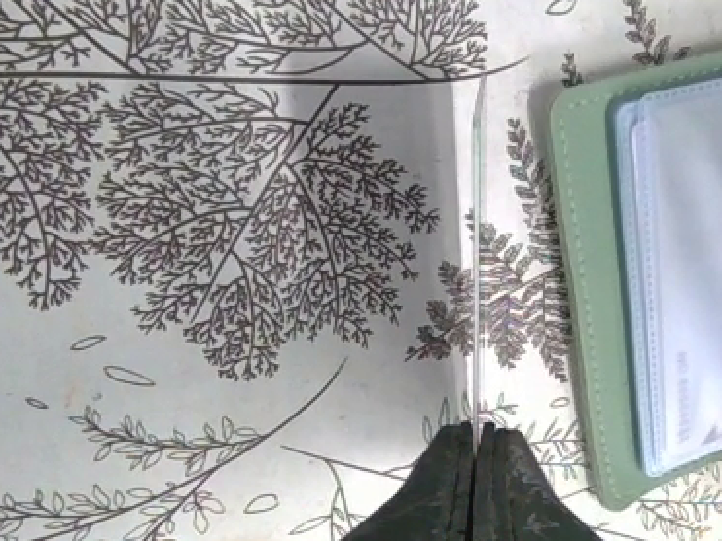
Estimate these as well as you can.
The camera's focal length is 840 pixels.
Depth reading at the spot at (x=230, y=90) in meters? 0.158 m
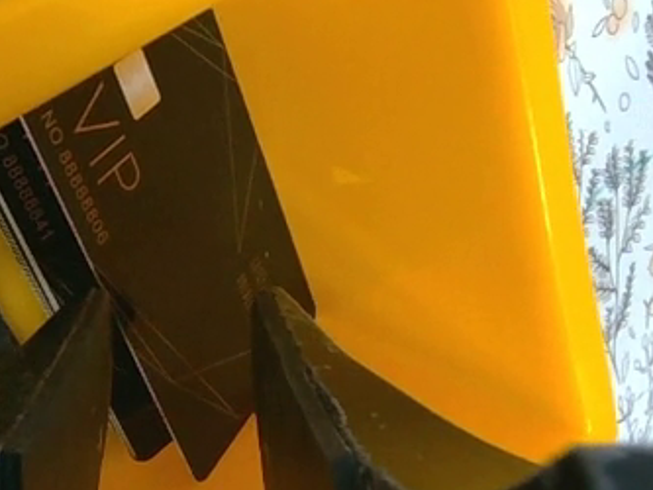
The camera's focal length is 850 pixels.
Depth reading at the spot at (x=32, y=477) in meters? 0.073 m
